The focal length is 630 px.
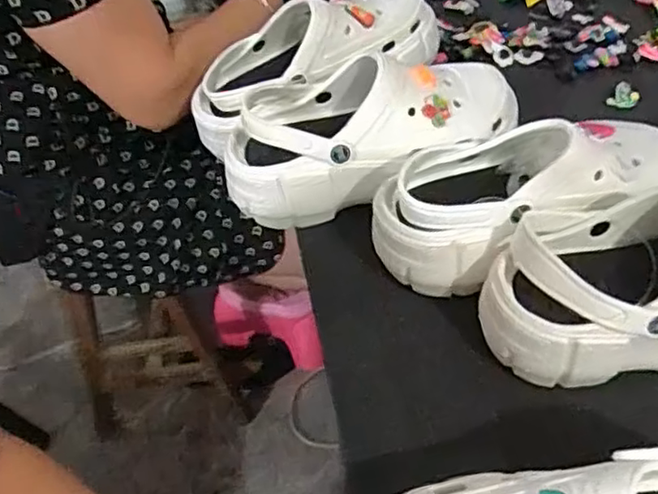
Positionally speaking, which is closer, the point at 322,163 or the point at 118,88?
the point at 322,163

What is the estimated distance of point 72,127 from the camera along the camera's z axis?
72.7 centimetres

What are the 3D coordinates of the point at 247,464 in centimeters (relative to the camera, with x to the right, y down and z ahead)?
(-15.8, 41.7, 122.7)

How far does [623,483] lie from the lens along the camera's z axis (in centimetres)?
31.5

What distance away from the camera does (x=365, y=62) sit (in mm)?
527

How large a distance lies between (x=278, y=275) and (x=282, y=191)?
1.365 ft

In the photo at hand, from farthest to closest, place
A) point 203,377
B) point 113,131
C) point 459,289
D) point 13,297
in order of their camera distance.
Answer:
point 13,297 → point 203,377 → point 113,131 → point 459,289

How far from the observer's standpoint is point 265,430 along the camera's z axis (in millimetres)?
1257

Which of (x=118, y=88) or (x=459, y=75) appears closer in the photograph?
(x=459, y=75)

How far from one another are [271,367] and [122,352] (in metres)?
0.333

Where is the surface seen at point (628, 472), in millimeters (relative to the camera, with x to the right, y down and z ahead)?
(150, 113, 321)

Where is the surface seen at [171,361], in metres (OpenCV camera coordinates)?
(-0.284, 0.206, 1.148)

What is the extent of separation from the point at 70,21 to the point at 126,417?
91.7 cm

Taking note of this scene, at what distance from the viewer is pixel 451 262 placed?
0.460m

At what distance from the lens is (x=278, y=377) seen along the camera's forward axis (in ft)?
4.374

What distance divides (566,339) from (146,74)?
45.8 centimetres

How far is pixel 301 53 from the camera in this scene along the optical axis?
23.33 inches

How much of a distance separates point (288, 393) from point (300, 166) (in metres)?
0.886

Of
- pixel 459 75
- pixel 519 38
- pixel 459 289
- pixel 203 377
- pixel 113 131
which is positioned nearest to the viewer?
pixel 459 289

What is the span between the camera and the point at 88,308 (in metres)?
1.475

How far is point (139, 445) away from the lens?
1287mm

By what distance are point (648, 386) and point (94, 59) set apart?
1.814 ft

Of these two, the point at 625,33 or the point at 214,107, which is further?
the point at 625,33
